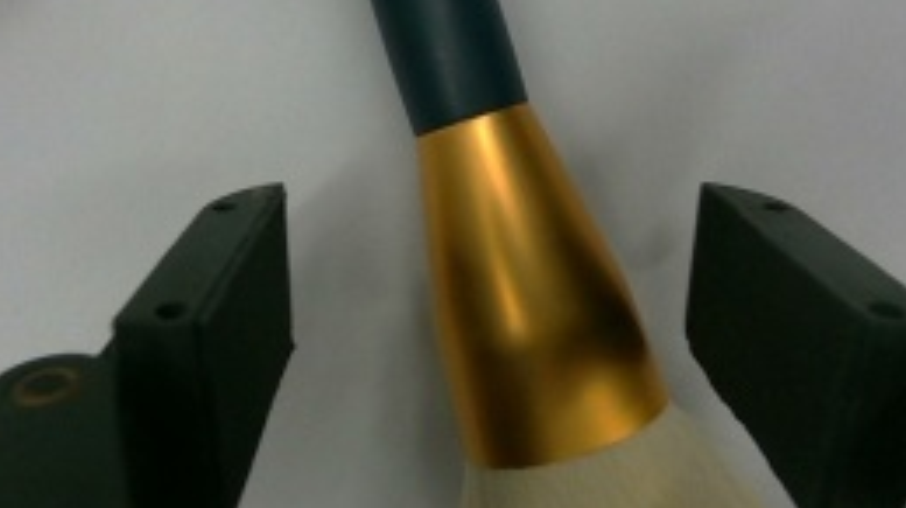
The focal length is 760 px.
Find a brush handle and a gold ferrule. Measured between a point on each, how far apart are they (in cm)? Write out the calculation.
Brush handle: pixel (439, 12), depth ≈ 8.7 cm
Gold ferrule: pixel (550, 369), depth ≈ 8.6 cm
Offset across the image ≈ 4.3 cm
Depth offset = 8.7 - 8.6 = 0.1 cm
Total distance = sqrt(offset across the image^2 + depth offset^2) = sqrt(4.3^2 + 0.1^2) = 4.3 cm
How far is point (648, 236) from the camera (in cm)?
11.9
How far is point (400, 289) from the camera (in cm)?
12.0
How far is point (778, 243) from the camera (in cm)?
7.8
